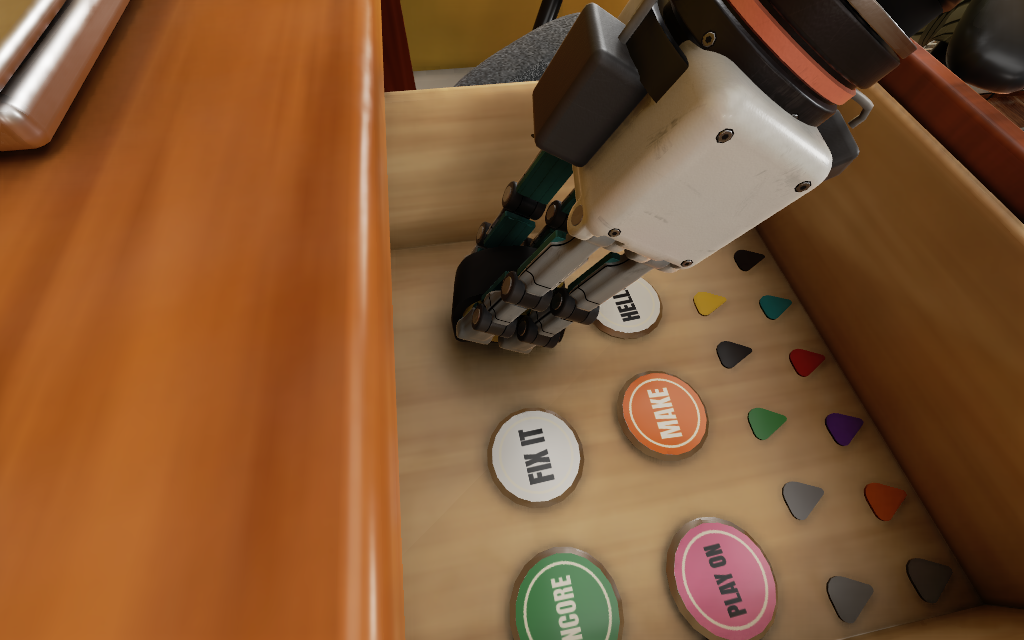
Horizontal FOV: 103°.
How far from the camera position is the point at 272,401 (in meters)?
0.09

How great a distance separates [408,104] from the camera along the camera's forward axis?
0.22 meters

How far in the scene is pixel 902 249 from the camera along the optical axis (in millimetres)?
230

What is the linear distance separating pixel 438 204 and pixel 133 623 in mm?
255

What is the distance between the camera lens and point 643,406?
255 mm

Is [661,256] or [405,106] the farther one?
[405,106]

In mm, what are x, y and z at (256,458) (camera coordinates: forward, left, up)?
(81, 51, -28)

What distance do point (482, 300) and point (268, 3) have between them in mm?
155

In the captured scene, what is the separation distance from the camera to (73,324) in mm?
95

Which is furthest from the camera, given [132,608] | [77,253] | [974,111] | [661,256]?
[974,111]

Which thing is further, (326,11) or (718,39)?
(326,11)

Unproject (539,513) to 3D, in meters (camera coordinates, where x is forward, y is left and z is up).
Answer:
(0.230, -0.015, -0.109)

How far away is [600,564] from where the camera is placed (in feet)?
0.71

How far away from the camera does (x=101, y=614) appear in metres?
0.07

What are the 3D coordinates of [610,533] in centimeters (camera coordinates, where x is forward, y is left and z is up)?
(22.6, -5.5, -11.8)

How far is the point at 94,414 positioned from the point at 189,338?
0.072ft

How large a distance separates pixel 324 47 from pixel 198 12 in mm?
60

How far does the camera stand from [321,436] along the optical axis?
84 millimetres

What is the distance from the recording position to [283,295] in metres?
0.10

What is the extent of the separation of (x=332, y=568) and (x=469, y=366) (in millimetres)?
200

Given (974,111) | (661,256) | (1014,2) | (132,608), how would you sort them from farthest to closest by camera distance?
(1014,2)
(974,111)
(661,256)
(132,608)

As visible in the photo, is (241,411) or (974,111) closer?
(241,411)

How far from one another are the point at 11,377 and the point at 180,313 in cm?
3.4
